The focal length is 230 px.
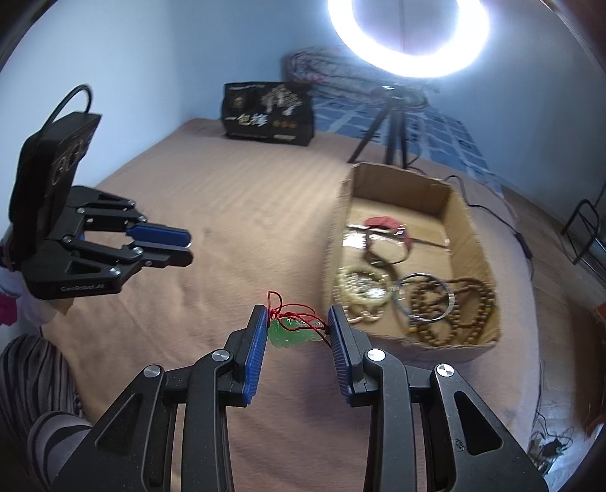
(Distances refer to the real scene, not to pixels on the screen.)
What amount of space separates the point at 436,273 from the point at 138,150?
0.78 m

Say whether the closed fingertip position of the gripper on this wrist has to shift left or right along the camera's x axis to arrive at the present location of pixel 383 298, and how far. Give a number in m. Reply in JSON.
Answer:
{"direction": "right", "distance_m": 0.086}

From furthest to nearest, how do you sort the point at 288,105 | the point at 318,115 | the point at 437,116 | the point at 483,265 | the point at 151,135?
the point at 437,116
the point at 318,115
the point at 151,135
the point at 288,105
the point at 483,265

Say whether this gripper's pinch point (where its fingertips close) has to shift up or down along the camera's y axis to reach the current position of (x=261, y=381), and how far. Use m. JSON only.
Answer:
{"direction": "down", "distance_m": 0.080}

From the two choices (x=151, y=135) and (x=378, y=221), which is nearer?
(x=378, y=221)

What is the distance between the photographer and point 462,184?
420 mm

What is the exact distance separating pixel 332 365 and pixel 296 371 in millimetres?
34

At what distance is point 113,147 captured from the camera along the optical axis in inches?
17.74

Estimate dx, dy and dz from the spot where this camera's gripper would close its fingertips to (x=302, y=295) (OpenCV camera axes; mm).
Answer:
(4, 10, 117)

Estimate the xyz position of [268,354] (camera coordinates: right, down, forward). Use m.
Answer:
(-0.027, 0.096, 0.203)

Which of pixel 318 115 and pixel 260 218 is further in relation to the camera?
pixel 318 115

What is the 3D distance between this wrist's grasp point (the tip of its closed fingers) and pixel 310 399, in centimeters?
10.4

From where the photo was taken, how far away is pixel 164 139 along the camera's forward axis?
58.5 centimetres

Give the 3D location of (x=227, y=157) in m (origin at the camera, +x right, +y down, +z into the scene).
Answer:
(-0.154, -0.207, 0.468)

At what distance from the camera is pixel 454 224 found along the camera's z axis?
0.28 meters

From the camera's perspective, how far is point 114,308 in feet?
0.74

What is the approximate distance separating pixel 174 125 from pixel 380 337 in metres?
0.81

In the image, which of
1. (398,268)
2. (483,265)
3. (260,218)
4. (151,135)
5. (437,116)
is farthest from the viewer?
(437,116)

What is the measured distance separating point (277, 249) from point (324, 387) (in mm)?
170

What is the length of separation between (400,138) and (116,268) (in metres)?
0.48

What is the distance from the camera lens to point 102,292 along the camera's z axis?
0.11 m

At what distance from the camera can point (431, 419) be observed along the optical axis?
0.170ft

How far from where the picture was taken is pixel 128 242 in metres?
0.30

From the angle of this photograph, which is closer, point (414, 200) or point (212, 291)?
point (212, 291)

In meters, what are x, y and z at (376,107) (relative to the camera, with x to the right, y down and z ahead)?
(0.367, -0.676, 0.897)

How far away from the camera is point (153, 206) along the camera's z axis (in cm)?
36.0

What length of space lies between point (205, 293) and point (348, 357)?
209 millimetres
